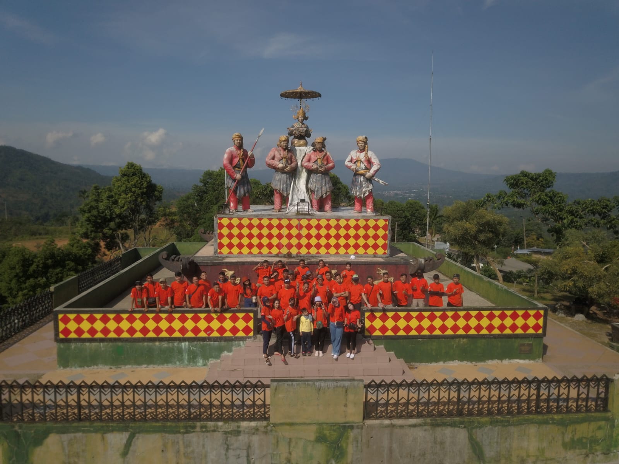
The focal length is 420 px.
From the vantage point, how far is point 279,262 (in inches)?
471

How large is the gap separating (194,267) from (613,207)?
32.7m

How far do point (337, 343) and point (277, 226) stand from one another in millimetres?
5995

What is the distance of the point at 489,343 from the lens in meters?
10.7

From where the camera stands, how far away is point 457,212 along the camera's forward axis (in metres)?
31.1

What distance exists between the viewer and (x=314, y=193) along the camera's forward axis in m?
15.3

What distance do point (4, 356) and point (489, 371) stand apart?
1195 cm

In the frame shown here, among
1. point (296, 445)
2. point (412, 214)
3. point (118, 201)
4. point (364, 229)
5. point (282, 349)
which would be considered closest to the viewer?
point (296, 445)

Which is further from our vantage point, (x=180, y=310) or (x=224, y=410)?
(x=180, y=310)

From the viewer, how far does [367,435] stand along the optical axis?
7418 mm

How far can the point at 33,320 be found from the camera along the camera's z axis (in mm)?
13008

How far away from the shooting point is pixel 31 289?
21.1 metres

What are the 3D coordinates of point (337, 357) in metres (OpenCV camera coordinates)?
(0.63, 2.77, 9.32)

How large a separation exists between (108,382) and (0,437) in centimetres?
219

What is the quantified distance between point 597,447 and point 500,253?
53.3 meters

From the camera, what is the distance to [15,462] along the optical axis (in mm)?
7219

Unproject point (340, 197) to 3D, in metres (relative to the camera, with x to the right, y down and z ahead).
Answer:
(3.41, -3.84, 46.78)

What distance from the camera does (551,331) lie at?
13.0 meters

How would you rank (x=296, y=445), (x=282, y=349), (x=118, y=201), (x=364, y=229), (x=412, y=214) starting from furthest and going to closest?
(x=412, y=214), (x=118, y=201), (x=364, y=229), (x=282, y=349), (x=296, y=445)

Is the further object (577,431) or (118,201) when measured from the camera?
(118,201)

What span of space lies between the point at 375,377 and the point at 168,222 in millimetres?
36240

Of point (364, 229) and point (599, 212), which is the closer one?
point (364, 229)

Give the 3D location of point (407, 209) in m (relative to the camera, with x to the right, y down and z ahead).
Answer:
(13.37, -3.03, 57.56)
